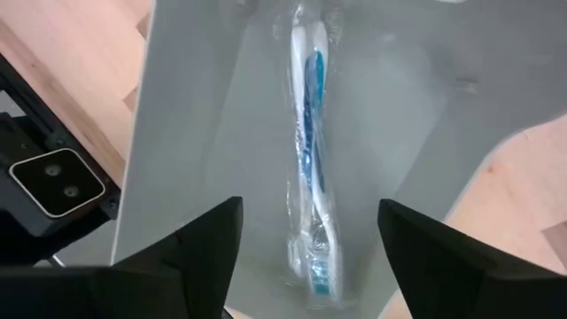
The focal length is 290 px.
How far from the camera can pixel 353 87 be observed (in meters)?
0.169

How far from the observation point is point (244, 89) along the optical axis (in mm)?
182

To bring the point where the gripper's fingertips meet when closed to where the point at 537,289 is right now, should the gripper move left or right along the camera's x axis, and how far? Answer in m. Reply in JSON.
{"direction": "right", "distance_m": 0.030}

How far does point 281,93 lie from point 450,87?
0.097 metres

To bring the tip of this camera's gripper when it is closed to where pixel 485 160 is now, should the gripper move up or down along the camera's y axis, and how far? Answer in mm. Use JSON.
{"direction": "up", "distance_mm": 19}

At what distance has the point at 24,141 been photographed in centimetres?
19.7

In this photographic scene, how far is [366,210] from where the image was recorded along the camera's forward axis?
0.631 feet

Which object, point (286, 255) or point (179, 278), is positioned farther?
point (286, 255)

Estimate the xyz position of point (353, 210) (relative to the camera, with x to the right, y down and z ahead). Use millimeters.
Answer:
(47, 33, 194)

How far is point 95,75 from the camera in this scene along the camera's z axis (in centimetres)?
19.8

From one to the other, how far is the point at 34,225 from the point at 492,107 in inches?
11.22

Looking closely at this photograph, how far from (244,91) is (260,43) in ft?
0.100

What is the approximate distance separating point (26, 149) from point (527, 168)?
31.9 cm

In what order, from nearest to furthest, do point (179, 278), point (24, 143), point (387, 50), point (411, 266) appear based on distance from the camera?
1. point (179, 278)
2. point (411, 266)
3. point (387, 50)
4. point (24, 143)

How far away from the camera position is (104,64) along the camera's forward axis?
0.194m

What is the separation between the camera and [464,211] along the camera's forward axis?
18.0 cm

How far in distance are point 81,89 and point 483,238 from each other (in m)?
0.293

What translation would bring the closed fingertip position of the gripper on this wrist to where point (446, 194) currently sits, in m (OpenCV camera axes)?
(0.066, -0.003, 0.026)

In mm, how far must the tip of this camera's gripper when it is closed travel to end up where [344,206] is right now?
91

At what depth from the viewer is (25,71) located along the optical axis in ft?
0.681

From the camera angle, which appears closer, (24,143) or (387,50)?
(387,50)

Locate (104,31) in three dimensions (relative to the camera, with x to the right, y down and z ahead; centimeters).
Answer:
(-11.7, -8.5, 18.7)

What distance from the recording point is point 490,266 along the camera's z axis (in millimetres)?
59

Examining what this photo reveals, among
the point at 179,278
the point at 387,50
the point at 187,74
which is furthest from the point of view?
the point at 387,50

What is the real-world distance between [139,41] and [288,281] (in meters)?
0.199

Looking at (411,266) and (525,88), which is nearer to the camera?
(411,266)

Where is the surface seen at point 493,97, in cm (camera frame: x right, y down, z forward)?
(11.6, -3.5, 15.7)
